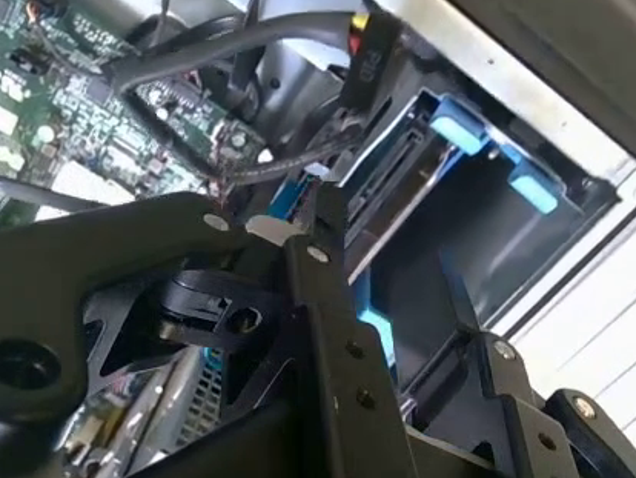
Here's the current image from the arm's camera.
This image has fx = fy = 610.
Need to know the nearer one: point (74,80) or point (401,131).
point (401,131)
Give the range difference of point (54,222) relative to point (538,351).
about -12.3in
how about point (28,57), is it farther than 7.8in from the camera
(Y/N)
Y
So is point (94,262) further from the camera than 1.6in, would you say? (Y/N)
Y
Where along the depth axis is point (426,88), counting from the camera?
about 7.1in
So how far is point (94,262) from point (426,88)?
about 4.9in
